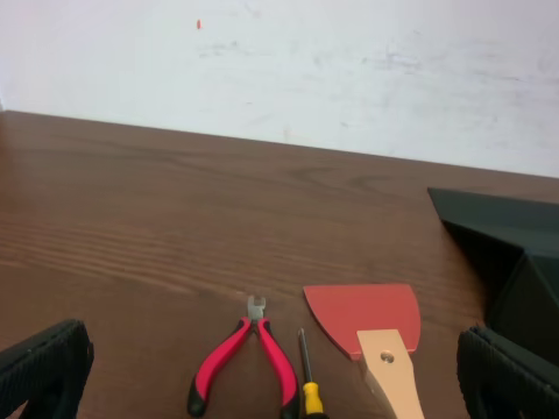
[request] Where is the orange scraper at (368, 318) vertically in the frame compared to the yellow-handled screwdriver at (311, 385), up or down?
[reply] Up.
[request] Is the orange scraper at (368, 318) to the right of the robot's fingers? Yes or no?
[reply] Yes.
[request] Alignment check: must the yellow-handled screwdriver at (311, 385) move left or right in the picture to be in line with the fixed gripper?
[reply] Left.
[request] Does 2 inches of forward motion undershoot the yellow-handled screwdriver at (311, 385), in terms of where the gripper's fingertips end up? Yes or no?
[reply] Yes.
